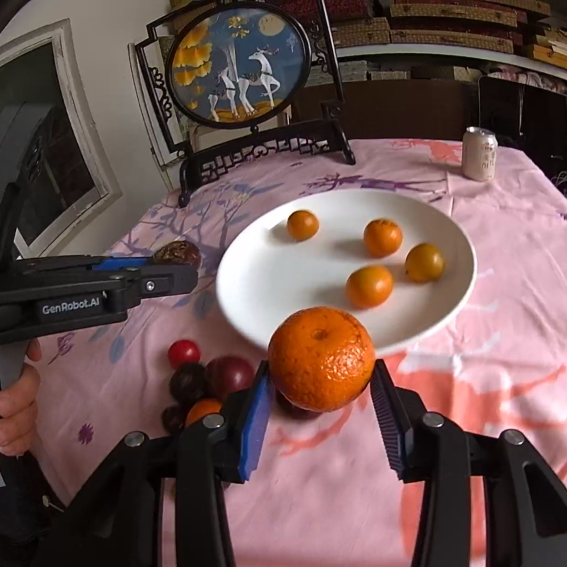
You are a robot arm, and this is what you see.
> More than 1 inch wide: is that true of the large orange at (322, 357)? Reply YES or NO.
YES
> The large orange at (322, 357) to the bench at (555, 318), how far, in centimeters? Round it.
roughly 24 centimeters
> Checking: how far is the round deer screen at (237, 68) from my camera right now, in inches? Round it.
roughly 16 inches
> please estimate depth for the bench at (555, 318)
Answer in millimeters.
roughly 197 millimeters
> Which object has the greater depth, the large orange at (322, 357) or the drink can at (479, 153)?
the drink can
